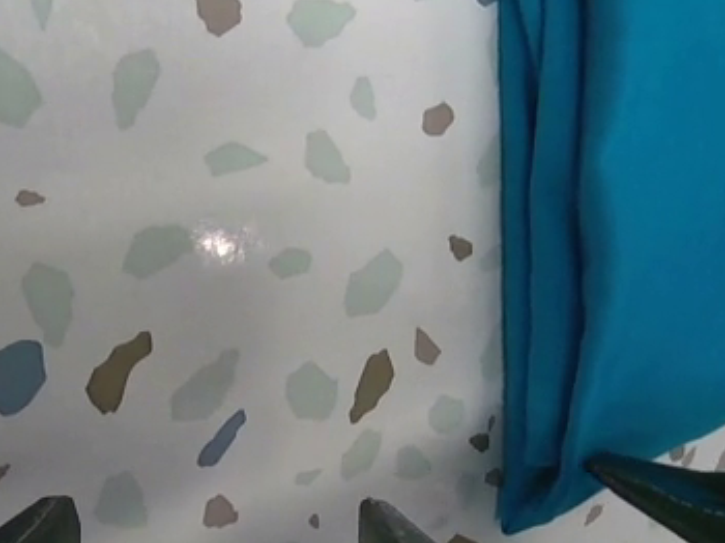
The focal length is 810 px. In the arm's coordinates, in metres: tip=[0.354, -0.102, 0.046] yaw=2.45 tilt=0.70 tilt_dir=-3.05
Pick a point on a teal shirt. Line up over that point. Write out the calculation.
Teal shirt: pixel (705, 146)
Going straight down, the gripper lands at: (131, 436)
Gap right in the image: about 0.160 m
Gap up in the image: about 0.058 m
Image right, in the arm's axes = (cos(yaw), sin(yaw)) = (cos(2.45), sin(2.45)) = (-0.770, 0.638)
Image up, in the arm's axes = (-sin(yaw), cos(yaw)) = (-0.638, -0.770)
Move = gap right * image right + gap up * image up = 0.160 * (-0.770, 0.638) + 0.058 * (-0.638, -0.770) = (-0.160, 0.057) m
Target = tip + move = (0.354, -0.102) + (-0.160, 0.057) = (0.194, -0.045) m
Length of the move = sqrt((-0.160)^2 + 0.057^2) = 0.170 m
Lined up to begin with (within 0.02 m)? 0.170 >= 0.02, so no
